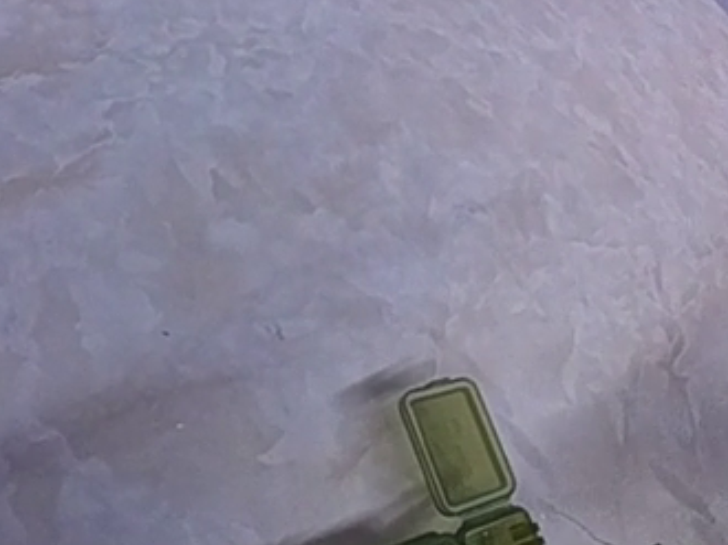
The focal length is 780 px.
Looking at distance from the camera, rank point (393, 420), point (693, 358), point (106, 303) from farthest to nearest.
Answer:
point (693, 358), point (393, 420), point (106, 303)

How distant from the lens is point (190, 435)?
0.21 m

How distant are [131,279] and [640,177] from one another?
0.899ft

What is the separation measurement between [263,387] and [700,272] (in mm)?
247

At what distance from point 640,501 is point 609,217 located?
0.14m

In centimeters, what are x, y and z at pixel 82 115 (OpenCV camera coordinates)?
(-9.7, -5.4, 25.5)

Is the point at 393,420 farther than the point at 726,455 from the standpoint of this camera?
No

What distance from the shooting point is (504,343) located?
0.29 meters

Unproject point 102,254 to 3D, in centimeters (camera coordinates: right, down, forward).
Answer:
(-8.1, -0.5, 23.2)

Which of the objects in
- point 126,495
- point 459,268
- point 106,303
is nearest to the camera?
point 126,495

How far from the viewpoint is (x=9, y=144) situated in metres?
0.23

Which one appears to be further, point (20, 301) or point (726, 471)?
point (726, 471)

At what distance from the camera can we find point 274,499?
217 mm

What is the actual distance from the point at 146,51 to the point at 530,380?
0.19m

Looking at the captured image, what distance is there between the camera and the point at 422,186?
311 millimetres

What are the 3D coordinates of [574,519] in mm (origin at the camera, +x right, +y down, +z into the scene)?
(75, 87, 260)

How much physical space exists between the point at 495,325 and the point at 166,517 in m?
0.14

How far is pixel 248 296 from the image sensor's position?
0.814 ft

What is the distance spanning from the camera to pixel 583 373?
298 mm

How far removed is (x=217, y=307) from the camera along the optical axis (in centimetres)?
24.1

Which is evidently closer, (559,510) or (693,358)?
(559,510)

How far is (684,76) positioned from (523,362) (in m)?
0.30

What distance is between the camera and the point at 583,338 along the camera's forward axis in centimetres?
30.9
